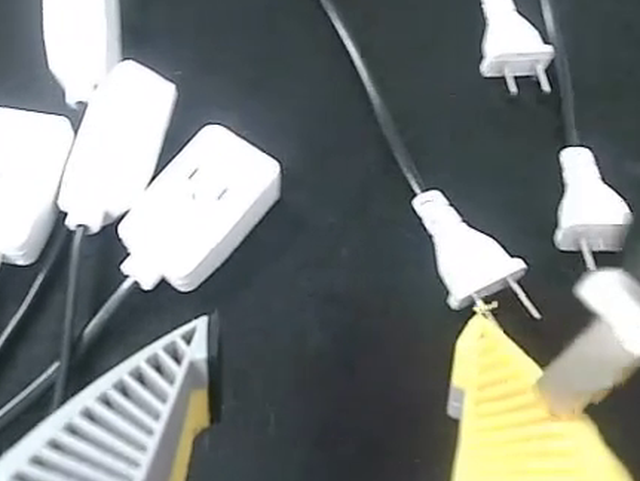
Query: Which is more close to camera, point <324, 444> or point <259, 60>?
A. point <259, 60>
B. point <324, 444>
Result: B. point <324, 444>
Query: Give me the depth of point <539, 273>.
A. 1.10 m
B. 2.39 m
C. 0.51 m
D. 0.23 m
Result: D. 0.23 m
Query: From the camera's point of view, is point <46, 11> or point <450, 9> farther away?
A. point <450, 9>
B. point <46, 11>
Result: A. point <450, 9>
Query: So how far away from us is point <628, 126> in this picture?
A. 1.17 m
B. 0.13 m
C. 0.27 m
D. 0.56 m
Result: C. 0.27 m
Query: How much distance separates the camera from point <122, 275>?
A. 0.42 m
B. 0.11 m
C. 0.21 m
Result: C. 0.21 m
Query: From point <324, 444>, how far is point <46, 11>?
A. 0.60 m
B. 0.17 m
C. 0.32 m
D. 1.13 m
Result: B. 0.17 m
